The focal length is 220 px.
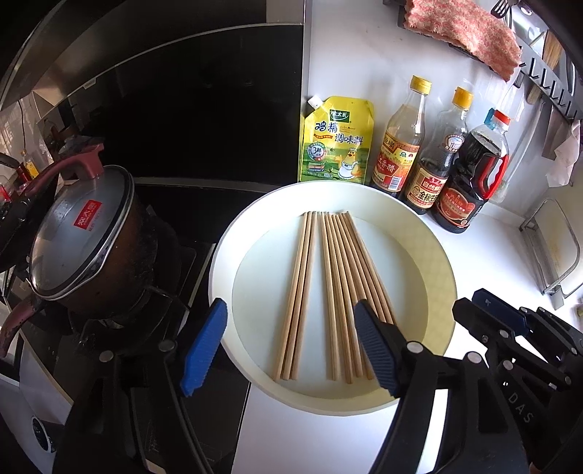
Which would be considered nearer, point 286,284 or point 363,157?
point 286,284

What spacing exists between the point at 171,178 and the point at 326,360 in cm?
45.2

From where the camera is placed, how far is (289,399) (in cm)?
15.9

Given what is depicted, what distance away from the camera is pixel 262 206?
0.943 ft

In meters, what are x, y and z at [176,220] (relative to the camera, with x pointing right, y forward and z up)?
(-0.207, 0.362, 0.044)

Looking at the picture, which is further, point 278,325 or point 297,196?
point 297,196

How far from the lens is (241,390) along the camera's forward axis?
8.41 inches

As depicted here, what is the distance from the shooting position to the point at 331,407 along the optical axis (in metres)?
0.158

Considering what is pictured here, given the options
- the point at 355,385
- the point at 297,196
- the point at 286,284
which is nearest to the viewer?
the point at 355,385

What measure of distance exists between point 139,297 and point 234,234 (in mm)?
144

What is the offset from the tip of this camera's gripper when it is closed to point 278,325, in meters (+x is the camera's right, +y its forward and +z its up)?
(-0.014, 0.112, -0.058)

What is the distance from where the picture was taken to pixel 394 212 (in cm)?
30.0

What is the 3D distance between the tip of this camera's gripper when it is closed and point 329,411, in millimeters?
107

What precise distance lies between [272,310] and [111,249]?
7.42 inches

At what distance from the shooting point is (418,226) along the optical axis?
277 mm

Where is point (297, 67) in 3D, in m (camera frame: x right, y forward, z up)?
(0.008, 0.226, 0.233)

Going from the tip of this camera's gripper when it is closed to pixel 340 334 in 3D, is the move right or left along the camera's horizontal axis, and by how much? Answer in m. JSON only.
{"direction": "right", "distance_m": 0.057}

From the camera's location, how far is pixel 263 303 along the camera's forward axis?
258mm

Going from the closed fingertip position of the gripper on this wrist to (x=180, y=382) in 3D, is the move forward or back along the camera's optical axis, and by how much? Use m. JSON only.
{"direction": "back", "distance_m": 0.075}

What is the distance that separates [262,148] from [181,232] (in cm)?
19.5

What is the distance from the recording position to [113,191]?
177 millimetres

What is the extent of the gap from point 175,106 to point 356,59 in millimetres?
309

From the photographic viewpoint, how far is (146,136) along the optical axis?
33.7 centimetres

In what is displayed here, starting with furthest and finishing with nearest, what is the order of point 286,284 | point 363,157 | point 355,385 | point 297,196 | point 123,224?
point 363,157
point 297,196
point 286,284
point 355,385
point 123,224

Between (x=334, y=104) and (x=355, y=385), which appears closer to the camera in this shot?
(x=355, y=385)

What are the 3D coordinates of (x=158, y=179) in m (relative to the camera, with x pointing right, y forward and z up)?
(-0.300, 0.426, 0.147)

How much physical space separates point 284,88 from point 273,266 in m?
0.247
